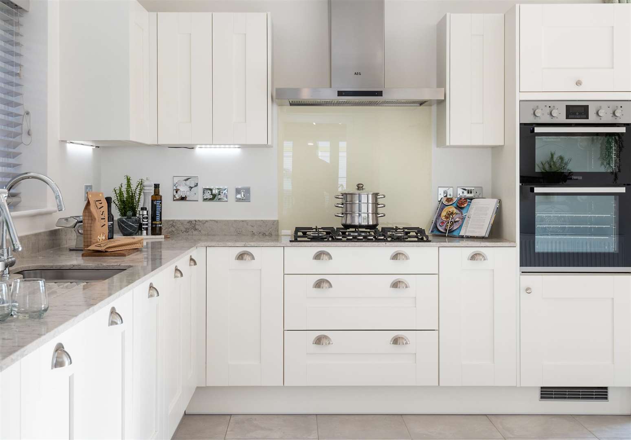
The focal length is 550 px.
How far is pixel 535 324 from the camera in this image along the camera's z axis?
2.94m

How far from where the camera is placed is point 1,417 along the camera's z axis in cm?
95

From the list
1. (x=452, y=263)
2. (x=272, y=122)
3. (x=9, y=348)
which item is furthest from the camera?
(x=272, y=122)

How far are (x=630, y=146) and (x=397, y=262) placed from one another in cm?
141

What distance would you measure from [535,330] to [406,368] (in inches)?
28.4

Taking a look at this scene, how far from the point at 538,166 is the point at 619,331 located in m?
0.99

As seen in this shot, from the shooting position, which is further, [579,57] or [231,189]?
[231,189]

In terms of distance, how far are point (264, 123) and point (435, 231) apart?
1248 mm

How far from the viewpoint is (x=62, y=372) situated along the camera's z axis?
4.01 ft

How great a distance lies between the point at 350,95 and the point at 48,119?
1.61 metres

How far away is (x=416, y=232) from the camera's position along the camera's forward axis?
308 cm

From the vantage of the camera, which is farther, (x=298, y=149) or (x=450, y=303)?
(x=298, y=149)

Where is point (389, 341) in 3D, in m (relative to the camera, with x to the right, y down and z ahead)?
(0.40, 0.65, 2.92)

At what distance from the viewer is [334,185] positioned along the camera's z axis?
11.6 feet

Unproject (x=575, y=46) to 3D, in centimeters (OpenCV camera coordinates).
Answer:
(140, -94, 296)

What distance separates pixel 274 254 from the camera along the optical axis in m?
2.92

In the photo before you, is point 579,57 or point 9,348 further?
point 579,57

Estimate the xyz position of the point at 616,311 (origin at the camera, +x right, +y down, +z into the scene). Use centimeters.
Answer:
(161, 49, 294)

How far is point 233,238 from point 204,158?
25.7 inches

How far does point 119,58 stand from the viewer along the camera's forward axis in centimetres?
285

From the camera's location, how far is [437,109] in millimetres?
3449

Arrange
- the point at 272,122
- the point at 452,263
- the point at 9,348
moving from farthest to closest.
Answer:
the point at 272,122, the point at 452,263, the point at 9,348

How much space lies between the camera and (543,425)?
2875mm
